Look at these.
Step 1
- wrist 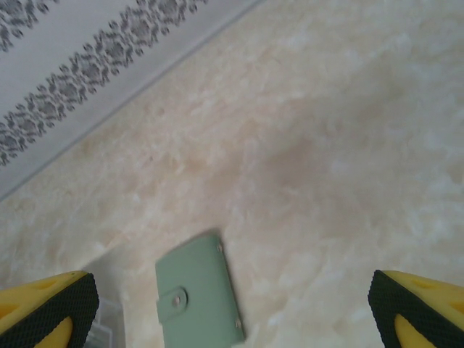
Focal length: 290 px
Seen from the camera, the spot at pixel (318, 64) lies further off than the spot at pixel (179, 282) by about 5.3cm.
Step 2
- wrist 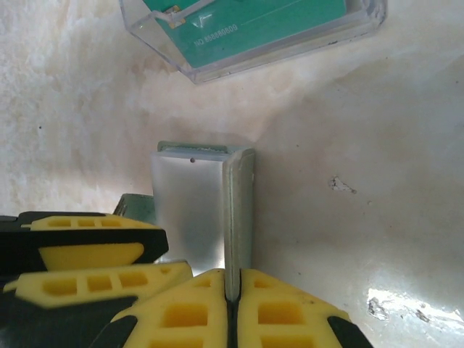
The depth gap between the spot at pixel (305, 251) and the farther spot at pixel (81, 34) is 12.7cm.
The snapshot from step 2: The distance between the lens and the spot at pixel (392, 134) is 10.9cm.
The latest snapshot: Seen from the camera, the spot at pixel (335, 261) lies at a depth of 12.7cm.
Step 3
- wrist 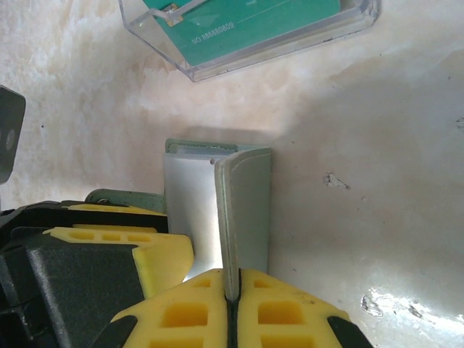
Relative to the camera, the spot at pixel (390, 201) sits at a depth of 11.1cm.
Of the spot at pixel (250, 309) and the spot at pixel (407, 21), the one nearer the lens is the spot at pixel (250, 309).
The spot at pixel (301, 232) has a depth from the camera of 13.6cm.
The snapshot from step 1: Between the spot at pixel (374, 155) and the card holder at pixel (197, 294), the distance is 20.9cm.
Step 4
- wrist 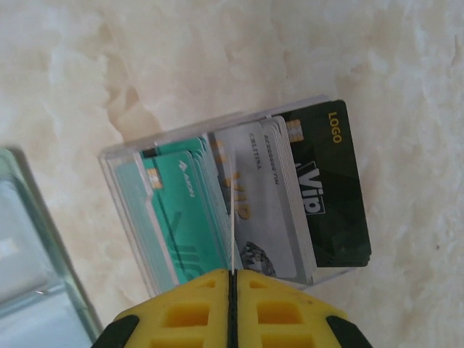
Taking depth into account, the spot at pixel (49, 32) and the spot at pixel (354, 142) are 22.4cm apart.
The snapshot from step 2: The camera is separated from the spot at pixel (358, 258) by 12.1cm.
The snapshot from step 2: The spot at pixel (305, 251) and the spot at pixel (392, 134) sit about 6.5cm from each other.
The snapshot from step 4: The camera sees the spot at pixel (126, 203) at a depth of 16.8cm.
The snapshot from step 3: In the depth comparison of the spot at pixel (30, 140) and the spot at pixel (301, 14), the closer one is the spot at pixel (301, 14).
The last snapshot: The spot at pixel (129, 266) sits 17.9cm from the camera.
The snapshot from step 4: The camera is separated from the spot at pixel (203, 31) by 18.2cm.
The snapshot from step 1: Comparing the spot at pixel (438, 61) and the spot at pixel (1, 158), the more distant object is the spot at pixel (1, 158).
